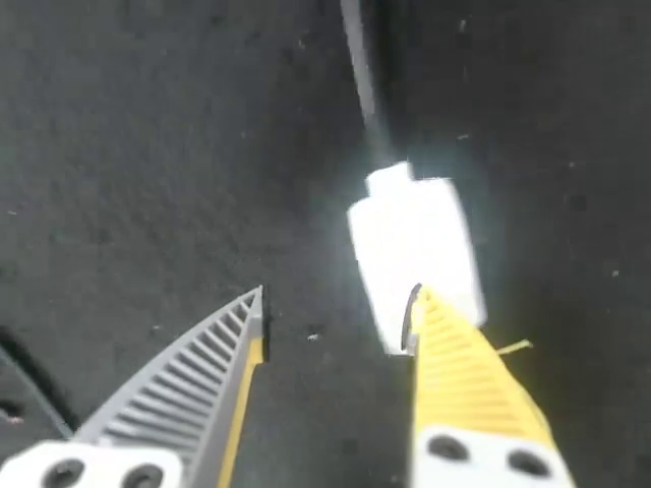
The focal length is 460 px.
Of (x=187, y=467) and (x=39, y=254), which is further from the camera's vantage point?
(x=39, y=254)

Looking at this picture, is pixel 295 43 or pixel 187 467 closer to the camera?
pixel 187 467

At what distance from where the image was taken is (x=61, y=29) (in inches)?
6.46

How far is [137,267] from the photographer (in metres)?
0.174

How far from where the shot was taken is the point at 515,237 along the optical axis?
16.8 centimetres

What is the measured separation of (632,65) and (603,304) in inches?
3.32

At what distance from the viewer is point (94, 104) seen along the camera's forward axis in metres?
0.167

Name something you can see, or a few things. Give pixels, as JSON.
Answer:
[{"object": "thin dark cord", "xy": [37, 390]}]

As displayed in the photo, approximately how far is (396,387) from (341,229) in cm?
6.4

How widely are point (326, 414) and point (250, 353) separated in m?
0.081

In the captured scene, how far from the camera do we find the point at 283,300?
174 millimetres

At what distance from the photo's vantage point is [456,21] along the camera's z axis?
0.159 metres

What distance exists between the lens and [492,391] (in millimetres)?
90

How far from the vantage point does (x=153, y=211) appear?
0.171 metres

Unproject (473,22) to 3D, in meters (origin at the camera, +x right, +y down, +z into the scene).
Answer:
(0.055, -0.074, 0.159)

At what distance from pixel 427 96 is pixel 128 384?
0.430ft

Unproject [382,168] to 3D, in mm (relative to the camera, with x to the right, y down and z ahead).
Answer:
(25, -25, 167)

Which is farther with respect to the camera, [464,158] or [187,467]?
[464,158]
